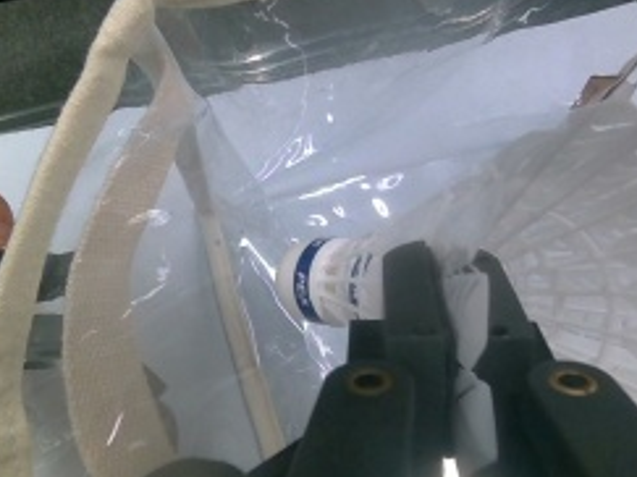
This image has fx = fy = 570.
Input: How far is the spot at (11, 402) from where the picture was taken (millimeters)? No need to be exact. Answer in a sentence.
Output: The depth is 121mm.
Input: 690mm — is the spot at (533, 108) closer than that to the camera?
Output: Yes.
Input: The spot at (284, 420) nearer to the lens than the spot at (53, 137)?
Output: No.
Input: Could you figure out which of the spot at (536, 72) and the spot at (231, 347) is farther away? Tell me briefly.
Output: Probably the spot at (536, 72).
